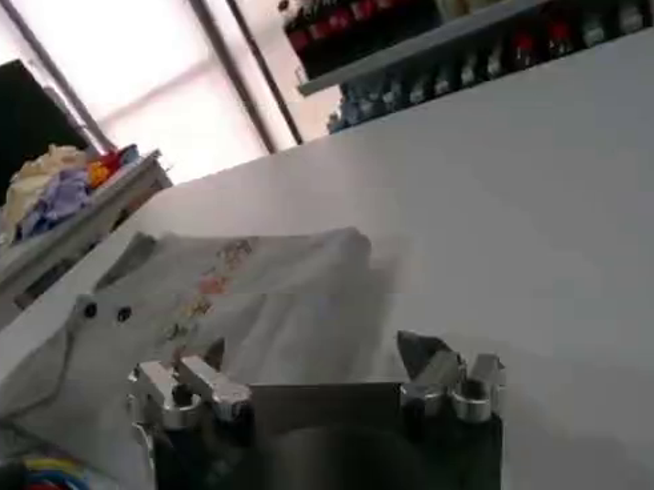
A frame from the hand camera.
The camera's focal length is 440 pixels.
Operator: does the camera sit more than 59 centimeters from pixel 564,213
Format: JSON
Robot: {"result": false}
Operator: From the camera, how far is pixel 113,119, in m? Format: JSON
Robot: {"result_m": 2.70}
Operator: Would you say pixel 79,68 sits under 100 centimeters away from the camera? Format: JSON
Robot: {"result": false}
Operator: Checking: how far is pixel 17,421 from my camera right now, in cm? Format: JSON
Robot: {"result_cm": 30}
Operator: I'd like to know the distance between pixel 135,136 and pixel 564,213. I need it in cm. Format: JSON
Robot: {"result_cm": 288}
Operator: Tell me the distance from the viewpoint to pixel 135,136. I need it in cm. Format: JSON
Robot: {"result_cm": 272}
